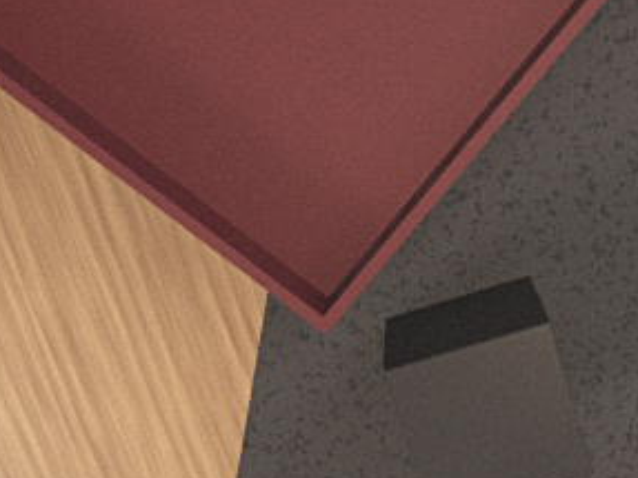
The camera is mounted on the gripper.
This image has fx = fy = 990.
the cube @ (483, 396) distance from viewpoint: 9 inches
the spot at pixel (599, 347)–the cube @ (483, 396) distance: 2 inches
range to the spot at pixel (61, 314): 11 inches
